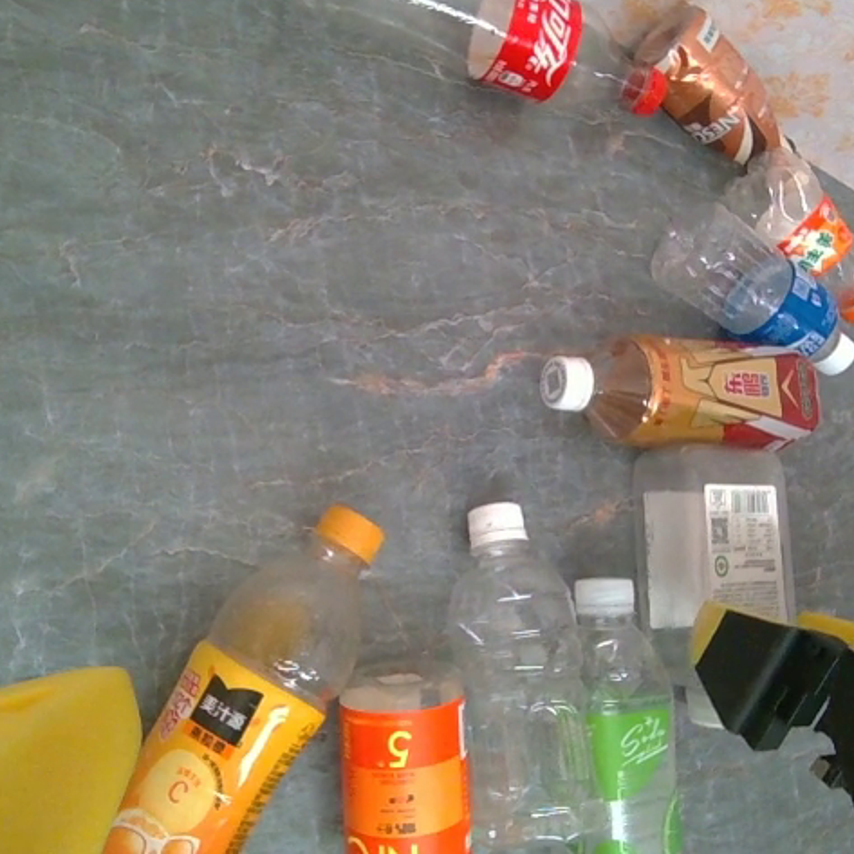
If something were placed exactly halfway between the gold-labelled bottle at [697, 389] and the red-labelled bottle at [535, 33], would it appear to the left of the gold-labelled bottle at [697, 389]?
yes
Would a leftward swipe starting at the red-labelled bottle at [535, 33], as seen by the camera, head toward the gold-labelled bottle at [697, 389]?
no
